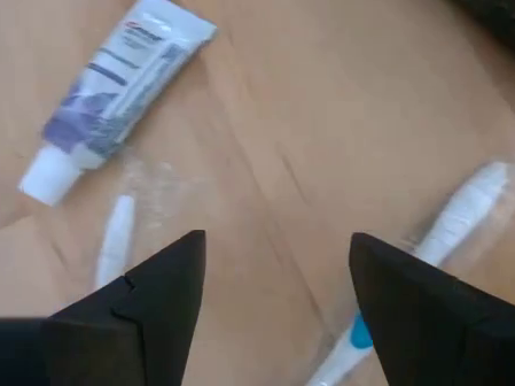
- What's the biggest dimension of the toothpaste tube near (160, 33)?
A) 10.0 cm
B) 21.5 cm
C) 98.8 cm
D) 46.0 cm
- A
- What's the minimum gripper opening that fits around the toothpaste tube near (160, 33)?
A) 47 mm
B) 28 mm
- B
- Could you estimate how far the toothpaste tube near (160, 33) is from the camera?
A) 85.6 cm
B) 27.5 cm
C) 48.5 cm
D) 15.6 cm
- D
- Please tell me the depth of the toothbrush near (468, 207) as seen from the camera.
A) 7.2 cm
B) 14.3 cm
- B
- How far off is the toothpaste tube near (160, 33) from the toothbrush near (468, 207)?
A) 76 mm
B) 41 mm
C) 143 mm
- C
